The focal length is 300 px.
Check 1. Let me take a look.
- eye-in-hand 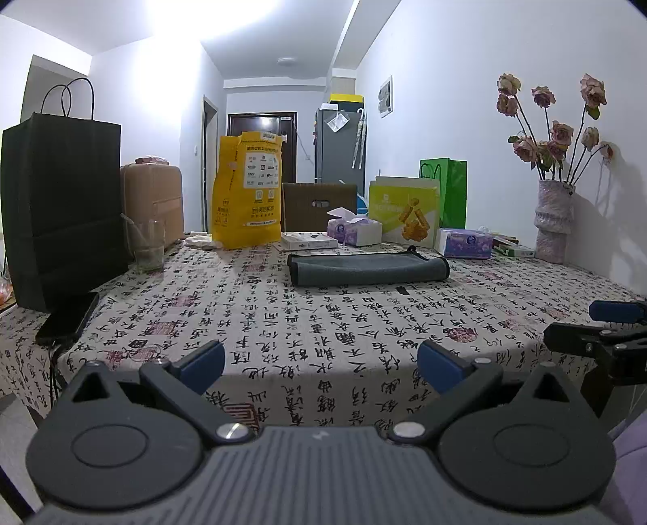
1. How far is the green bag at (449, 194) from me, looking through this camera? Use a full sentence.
The camera sees the green bag at (449, 194) at a depth of 83.4cm.
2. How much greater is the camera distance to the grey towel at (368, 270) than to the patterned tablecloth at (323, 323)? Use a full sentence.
The camera's distance to the grey towel at (368, 270) is greater than its distance to the patterned tablecloth at (323, 323) by 13.7cm.
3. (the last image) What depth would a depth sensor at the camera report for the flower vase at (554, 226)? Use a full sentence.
The flower vase at (554, 226) lies at roughly 66.2cm from the camera.
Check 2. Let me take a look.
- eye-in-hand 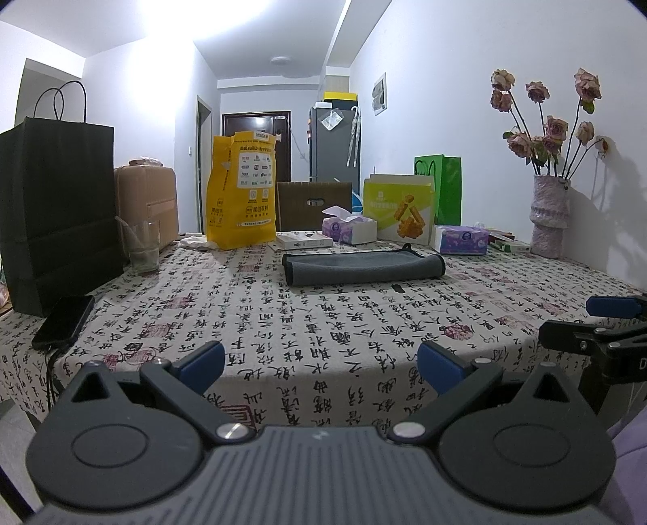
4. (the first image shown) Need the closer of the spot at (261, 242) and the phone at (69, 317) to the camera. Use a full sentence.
Out of the spot at (261, 242) and the phone at (69, 317), closest to the camera is the phone at (69, 317).
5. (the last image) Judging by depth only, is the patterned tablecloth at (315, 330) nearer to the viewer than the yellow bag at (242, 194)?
yes
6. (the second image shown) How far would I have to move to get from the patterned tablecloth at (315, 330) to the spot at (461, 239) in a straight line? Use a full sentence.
As the crow flies, the patterned tablecloth at (315, 330) to the spot at (461, 239) is 51.5cm.
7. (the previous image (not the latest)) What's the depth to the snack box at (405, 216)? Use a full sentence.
From where the picture was taken, the snack box at (405, 216) is about 83.7cm away.
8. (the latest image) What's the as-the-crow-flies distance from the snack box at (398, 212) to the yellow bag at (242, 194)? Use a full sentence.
The yellow bag at (242, 194) lies at a distance from the snack box at (398, 212) of about 43.7cm.
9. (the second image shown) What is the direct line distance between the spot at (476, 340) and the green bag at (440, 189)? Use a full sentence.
The Euclidean distance from the spot at (476, 340) to the green bag at (440, 189) measures 63.1cm.
